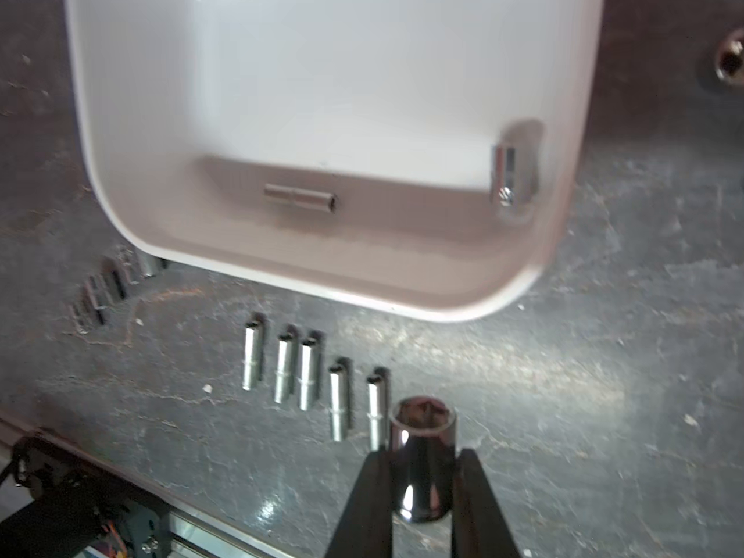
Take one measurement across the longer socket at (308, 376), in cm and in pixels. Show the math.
Actual span ≈ 4.8 cm
Edges: (308, 410), (310, 337)
Span in the image = √((310 - 308)² + (410 - 337)²) = 73 px
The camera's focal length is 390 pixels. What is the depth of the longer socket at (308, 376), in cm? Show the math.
Depth = focal length · actual span / span in the image = 390 · 4.8 / 73 = 25.6 cm
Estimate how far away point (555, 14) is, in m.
0.174
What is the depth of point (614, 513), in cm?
21.9
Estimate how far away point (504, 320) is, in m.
0.218
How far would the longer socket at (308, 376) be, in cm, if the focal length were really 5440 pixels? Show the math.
Depth = focal length · actual span / span in the image = 5440 · 4.8 / 73 = 357.7 cm
